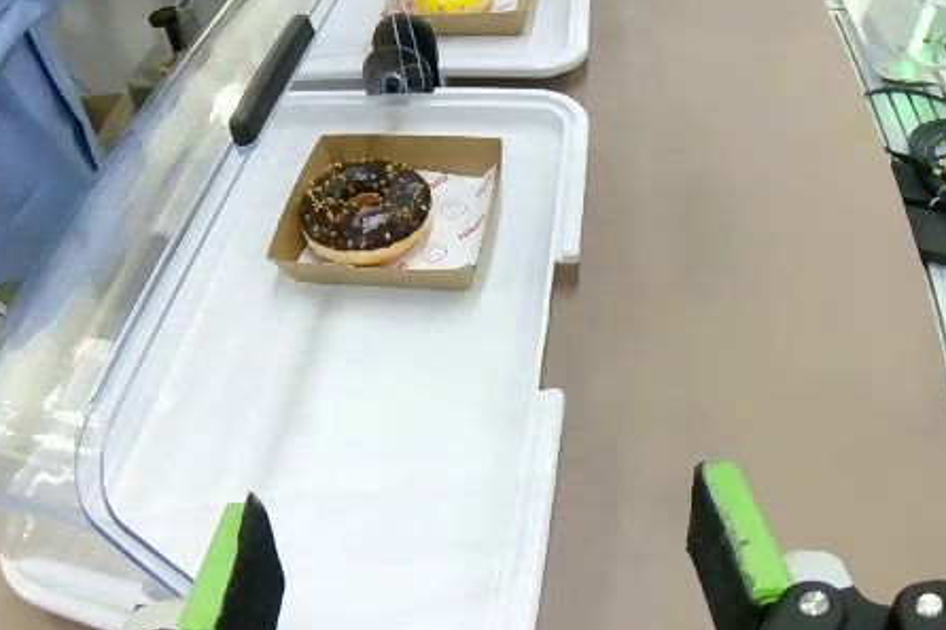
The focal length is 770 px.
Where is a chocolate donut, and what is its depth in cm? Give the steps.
Pixel: (368, 206)
Opposite edges: (300, 212), (429, 212)
Span in pixels = 429 - 300 = 129 px
Actual span ≈ 9.0 cm
Distance from the camera = focal length * actual span / span in pixels = 770 * 9.0 / 129 = 53.7 cm
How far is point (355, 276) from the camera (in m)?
0.50
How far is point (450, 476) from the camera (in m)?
0.41
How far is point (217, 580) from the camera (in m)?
0.11
